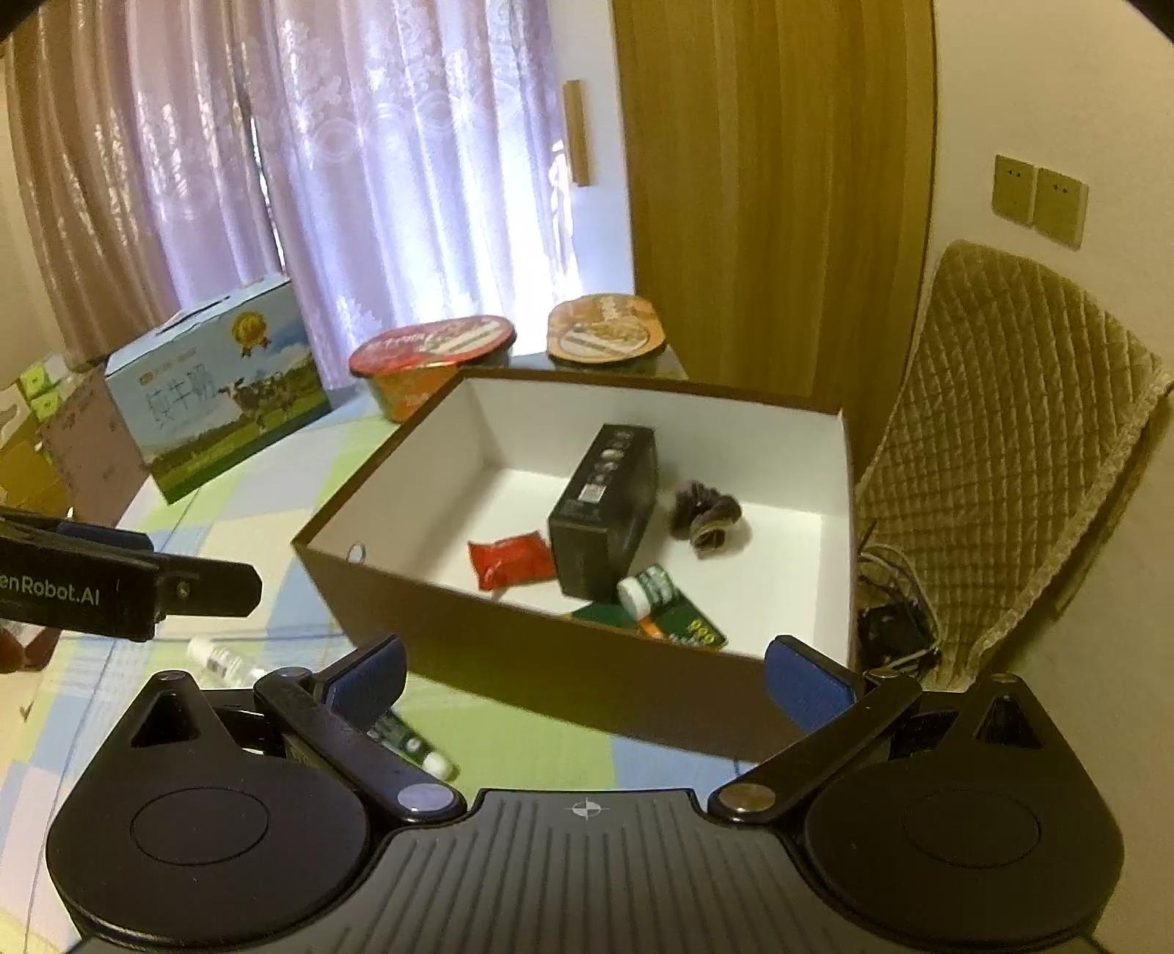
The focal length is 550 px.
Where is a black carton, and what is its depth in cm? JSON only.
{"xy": [601, 514], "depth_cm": 36.8}
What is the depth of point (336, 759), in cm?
6.3
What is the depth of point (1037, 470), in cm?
49.3
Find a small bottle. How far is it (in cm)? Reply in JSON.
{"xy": [238, 671], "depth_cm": 36.4}
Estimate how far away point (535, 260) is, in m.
1.386
